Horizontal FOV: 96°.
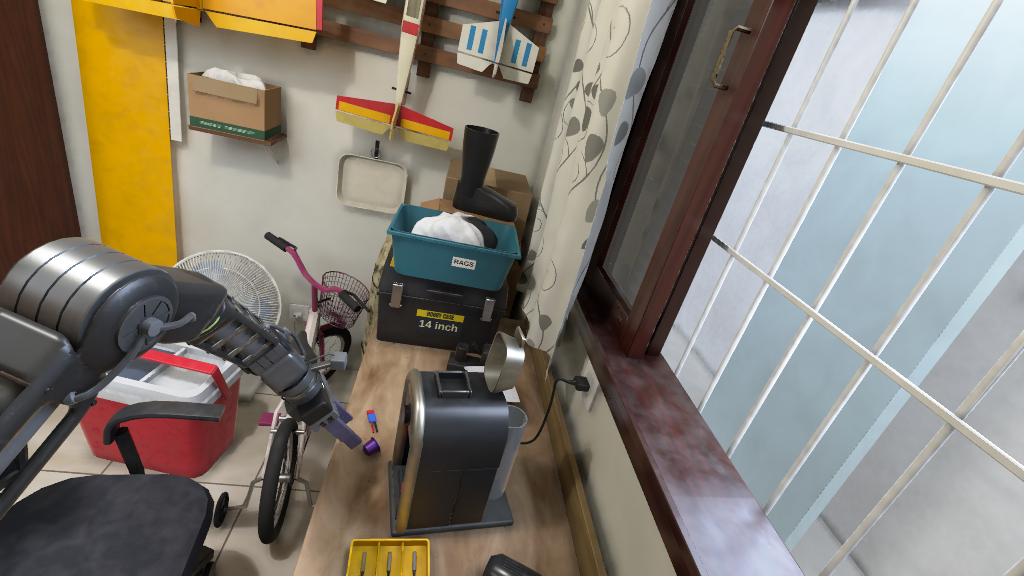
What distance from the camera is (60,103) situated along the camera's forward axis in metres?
1.688

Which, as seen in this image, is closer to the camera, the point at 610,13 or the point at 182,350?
the point at 610,13

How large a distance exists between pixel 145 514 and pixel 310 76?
1.465 meters

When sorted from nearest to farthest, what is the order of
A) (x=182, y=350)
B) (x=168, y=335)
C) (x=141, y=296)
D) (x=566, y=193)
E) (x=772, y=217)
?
(x=141, y=296) < (x=168, y=335) < (x=566, y=193) < (x=182, y=350) < (x=772, y=217)

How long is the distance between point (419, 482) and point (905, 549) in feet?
6.902

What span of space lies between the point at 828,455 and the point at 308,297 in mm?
2186

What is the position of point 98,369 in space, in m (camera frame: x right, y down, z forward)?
(-0.339, 0.067, 0.381)

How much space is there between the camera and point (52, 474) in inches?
60.65

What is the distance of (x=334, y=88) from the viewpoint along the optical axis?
68.82 inches

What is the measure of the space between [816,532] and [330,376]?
2341 mm

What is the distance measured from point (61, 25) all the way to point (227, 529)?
70.57 inches

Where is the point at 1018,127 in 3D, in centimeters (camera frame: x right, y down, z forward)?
(136.9, -43.4, 125.3)

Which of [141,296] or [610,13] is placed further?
[610,13]

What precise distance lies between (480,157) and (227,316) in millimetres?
1033

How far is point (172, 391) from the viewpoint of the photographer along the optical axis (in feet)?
4.836

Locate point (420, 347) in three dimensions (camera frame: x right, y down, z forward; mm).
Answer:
(-263, 171, 1332)

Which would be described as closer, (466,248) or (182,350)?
(466,248)

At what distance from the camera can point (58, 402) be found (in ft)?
1.175

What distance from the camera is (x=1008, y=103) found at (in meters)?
1.285

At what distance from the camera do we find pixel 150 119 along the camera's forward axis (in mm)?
1693

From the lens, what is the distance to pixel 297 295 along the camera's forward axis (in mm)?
2123

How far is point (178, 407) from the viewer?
44.29 inches

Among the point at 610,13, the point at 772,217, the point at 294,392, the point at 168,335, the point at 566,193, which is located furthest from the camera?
the point at 772,217
